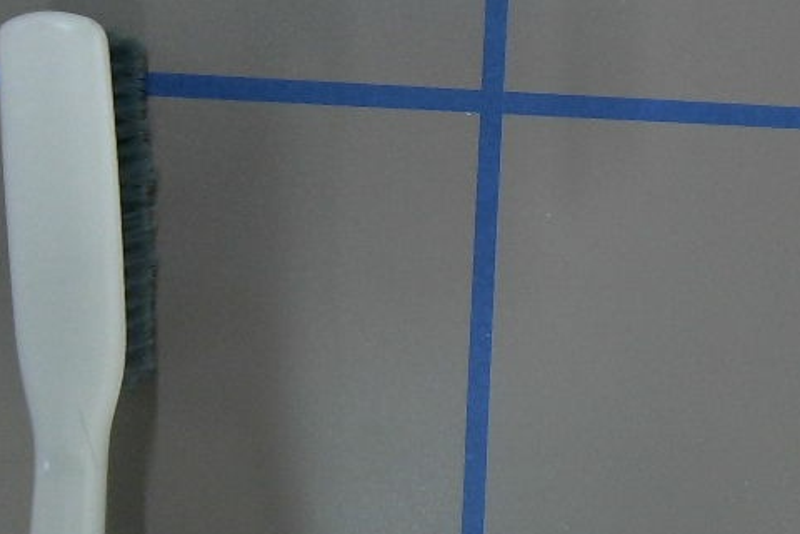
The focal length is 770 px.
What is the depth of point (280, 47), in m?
0.33
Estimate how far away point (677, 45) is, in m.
0.34
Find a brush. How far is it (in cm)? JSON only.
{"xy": [77, 171], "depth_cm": 28.0}
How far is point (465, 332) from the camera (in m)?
0.34
